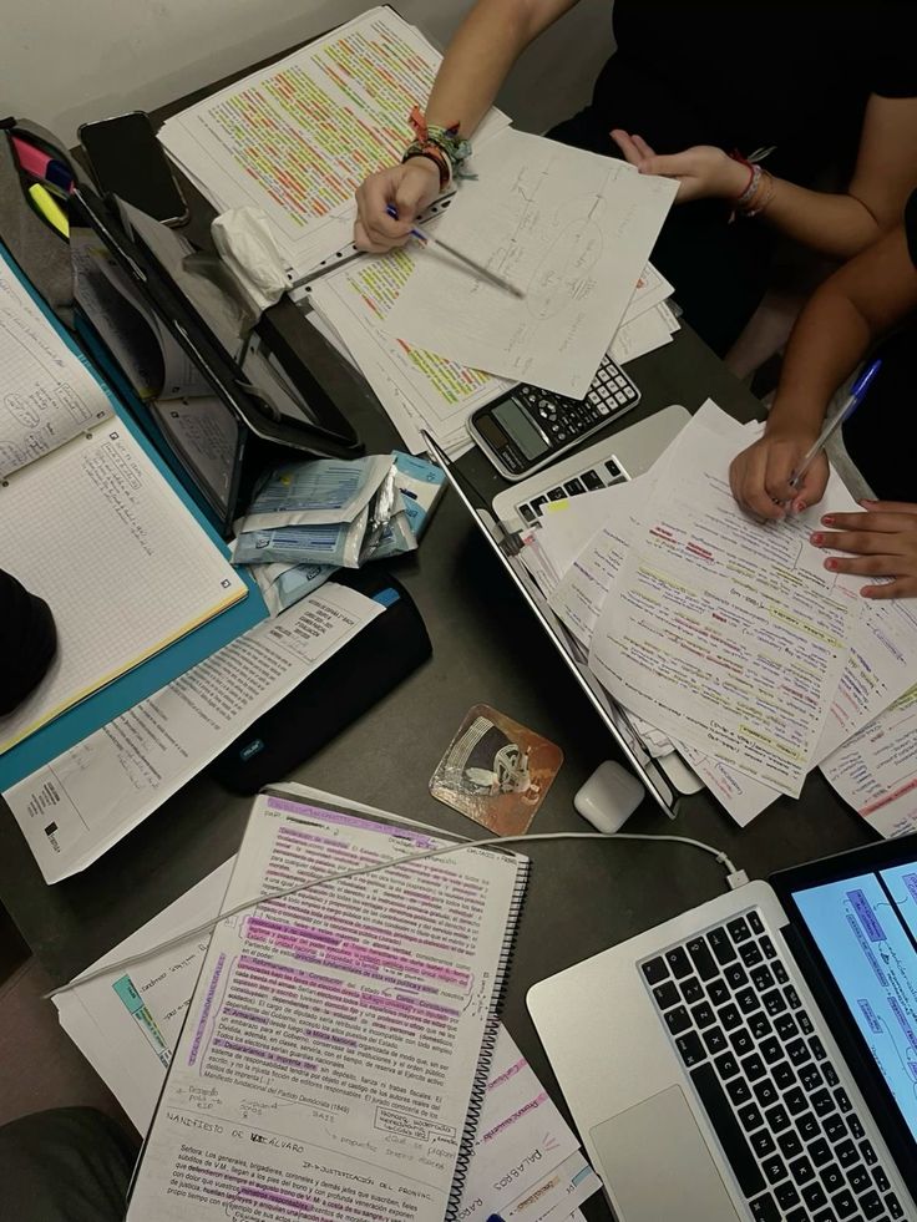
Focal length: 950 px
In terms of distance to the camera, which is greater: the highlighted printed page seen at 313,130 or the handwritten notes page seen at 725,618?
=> the highlighted printed page
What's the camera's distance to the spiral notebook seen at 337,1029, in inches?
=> 21.3 inches
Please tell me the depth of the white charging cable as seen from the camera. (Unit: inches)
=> 22.6 inches
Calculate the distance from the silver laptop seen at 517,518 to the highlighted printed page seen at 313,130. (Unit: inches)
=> 14.2 inches
